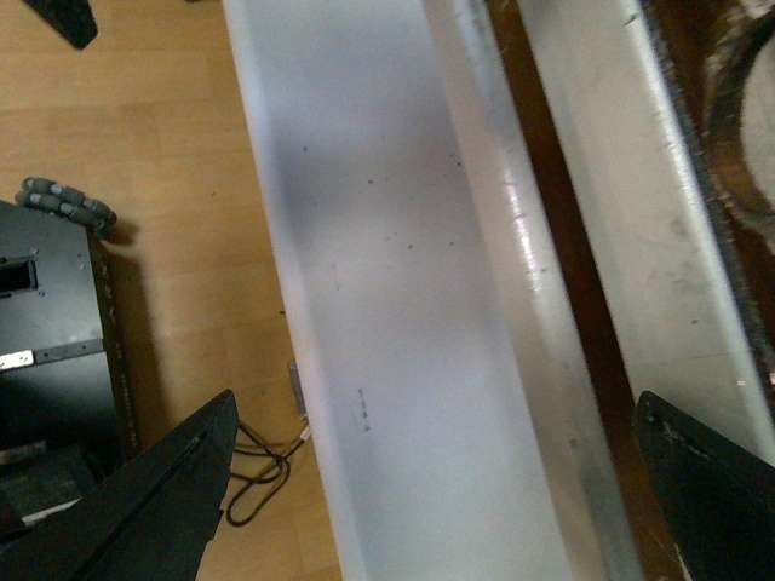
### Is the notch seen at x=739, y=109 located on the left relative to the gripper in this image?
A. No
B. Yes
A.

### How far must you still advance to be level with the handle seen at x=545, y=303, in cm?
2.4 centimeters

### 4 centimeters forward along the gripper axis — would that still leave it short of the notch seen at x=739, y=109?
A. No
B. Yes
A.

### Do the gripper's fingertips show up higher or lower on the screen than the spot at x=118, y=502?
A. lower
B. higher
B.

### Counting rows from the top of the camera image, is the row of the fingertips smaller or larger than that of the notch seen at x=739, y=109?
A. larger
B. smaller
A.

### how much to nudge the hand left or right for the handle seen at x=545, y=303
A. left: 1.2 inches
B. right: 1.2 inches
B.

